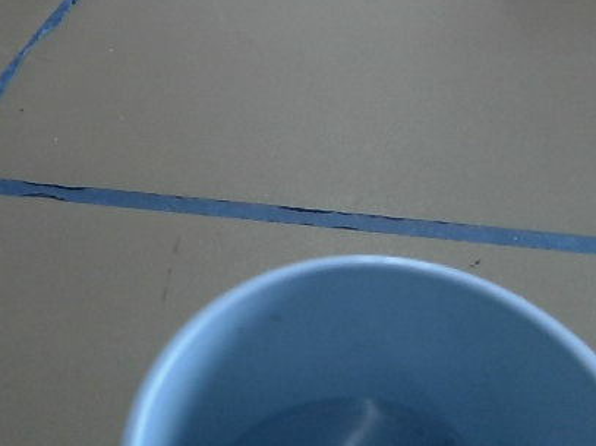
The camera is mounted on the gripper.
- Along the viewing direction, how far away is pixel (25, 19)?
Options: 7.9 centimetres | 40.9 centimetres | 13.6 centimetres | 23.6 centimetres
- 40.9 centimetres
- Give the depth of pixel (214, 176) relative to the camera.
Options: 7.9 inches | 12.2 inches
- 12.2 inches
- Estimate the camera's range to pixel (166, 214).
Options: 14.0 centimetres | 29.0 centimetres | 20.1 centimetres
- 29.0 centimetres
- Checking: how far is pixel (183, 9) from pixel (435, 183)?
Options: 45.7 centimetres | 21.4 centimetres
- 21.4 centimetres
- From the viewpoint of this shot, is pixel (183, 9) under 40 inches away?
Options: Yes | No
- Yes
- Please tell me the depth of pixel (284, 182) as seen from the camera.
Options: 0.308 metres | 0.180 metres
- 0.308 metres
